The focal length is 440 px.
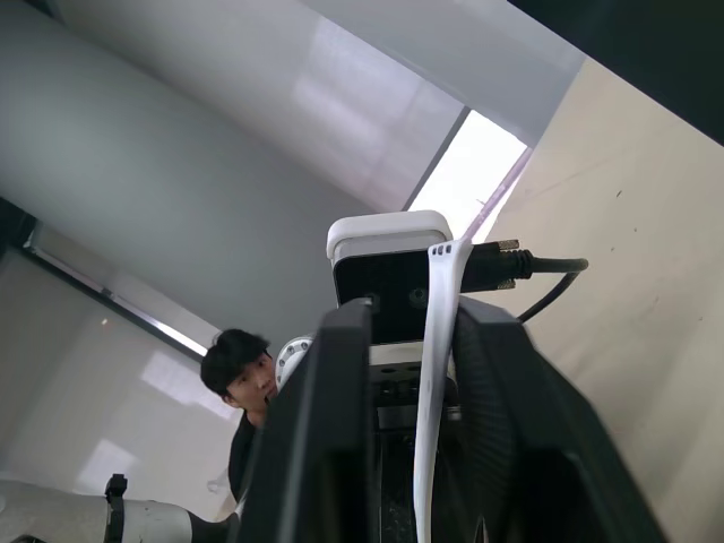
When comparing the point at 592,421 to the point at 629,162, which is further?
the point at 629,162

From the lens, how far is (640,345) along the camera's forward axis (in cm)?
25.1

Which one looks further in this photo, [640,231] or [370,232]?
[640,231]

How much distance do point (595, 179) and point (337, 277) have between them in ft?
1.287

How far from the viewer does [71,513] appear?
10.43 inches

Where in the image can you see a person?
(243, 373)

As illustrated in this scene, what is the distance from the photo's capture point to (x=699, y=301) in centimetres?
22.7

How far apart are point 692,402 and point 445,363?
6.88 inches

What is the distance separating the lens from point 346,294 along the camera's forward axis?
6.51 inches

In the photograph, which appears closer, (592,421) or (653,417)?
(592,421)

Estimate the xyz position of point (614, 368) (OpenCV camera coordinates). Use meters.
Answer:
(0.149, 0.056, 0.260)

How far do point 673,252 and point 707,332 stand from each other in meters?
0.072

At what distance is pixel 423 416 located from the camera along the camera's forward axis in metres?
0.098

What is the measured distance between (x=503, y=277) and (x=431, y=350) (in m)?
0.088

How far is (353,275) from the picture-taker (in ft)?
0.527

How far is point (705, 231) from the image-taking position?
9.95 inches

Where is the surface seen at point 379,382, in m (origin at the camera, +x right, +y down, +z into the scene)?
(0.007, 0.040, 0.162)

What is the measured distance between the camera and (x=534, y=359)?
0.069 m
